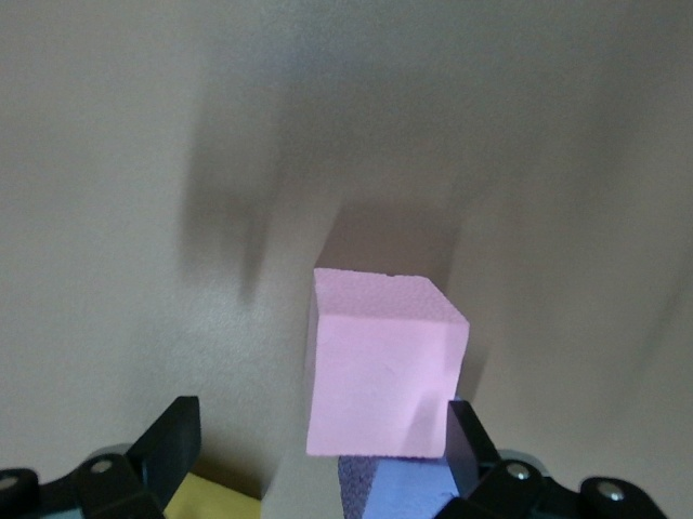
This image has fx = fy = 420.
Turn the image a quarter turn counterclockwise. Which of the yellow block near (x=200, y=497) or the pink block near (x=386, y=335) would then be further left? the pink block
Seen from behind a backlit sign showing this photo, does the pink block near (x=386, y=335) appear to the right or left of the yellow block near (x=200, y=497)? left
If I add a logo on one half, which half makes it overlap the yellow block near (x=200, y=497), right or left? left
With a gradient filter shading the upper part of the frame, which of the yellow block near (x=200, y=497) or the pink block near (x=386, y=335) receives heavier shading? the pink block
